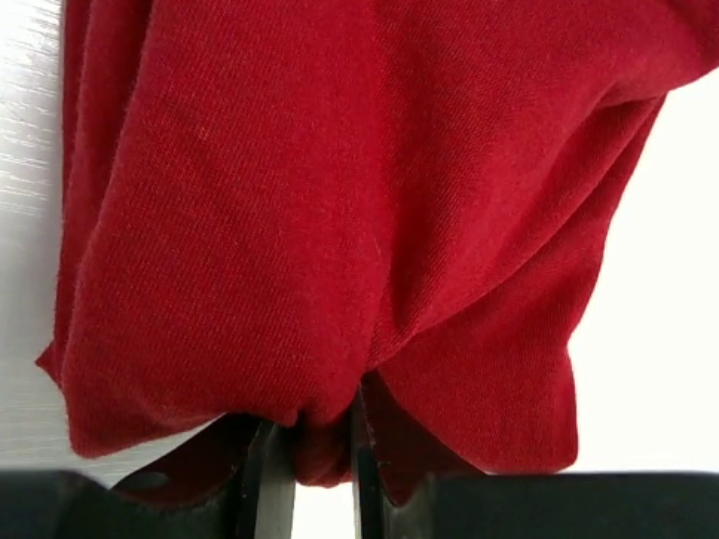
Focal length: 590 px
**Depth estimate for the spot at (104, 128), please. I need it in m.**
It's about 0.106 meters away.

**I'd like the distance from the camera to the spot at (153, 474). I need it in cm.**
Roughly 7.5 centimeters.

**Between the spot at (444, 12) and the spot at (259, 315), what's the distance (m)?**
About 0.074 meters, straight-line.

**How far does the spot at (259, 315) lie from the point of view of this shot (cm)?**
I'd estimate 9.6 centimeters.

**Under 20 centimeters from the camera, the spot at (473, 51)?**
yes

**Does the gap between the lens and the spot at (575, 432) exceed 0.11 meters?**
yes

